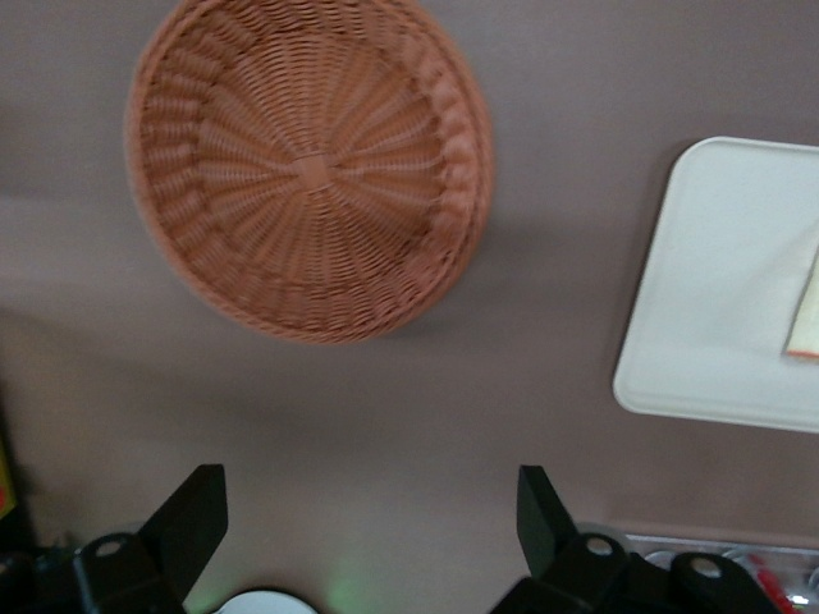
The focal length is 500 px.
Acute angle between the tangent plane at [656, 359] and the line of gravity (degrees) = 89
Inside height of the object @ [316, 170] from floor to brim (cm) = 5
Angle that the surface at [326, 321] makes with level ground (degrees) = 55
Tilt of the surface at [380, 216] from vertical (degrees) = 88
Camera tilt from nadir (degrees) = 20
